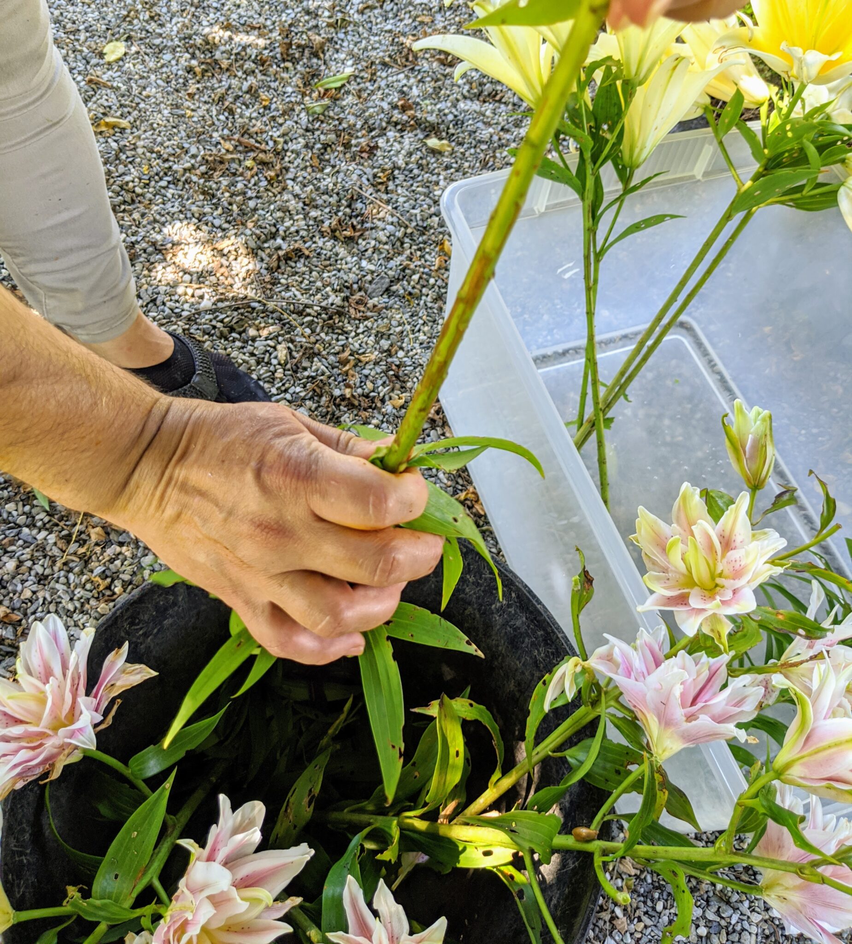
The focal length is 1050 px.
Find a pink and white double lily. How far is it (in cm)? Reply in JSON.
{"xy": [677, 692], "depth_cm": 64.5}
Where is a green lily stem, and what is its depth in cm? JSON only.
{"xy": [591, 338], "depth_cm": 97.4}
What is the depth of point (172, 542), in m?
0.735
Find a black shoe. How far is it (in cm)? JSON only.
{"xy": [202, 376], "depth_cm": 132.5}
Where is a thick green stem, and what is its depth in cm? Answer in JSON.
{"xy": [657, 320], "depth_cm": 99.7}
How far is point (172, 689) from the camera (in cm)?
85.5
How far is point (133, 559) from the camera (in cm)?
127.7
